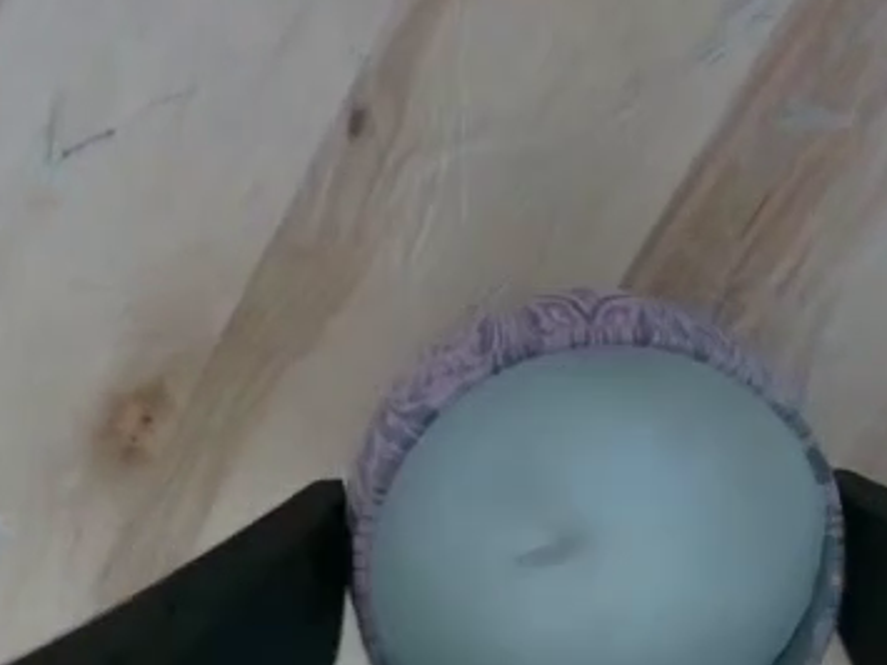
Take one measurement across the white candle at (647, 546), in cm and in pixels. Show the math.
True size ~ 5.6 cm
Edge pixels: (353, 546), (843, 546)
Size in pixels = 843 - 353 = 490 px
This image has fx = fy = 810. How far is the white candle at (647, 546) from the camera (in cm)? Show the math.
Depth = focal length * true size / size in pixels = 810 * 5.6 / 490 = 9.3 cm
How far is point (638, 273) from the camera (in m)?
0.122
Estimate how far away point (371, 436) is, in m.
0.096
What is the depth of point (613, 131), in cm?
11.6
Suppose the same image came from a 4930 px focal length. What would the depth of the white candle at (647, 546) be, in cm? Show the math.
Depth = focal length * true size / size in pixels = 4930 * 5.6 / 490 = 56.3 cm
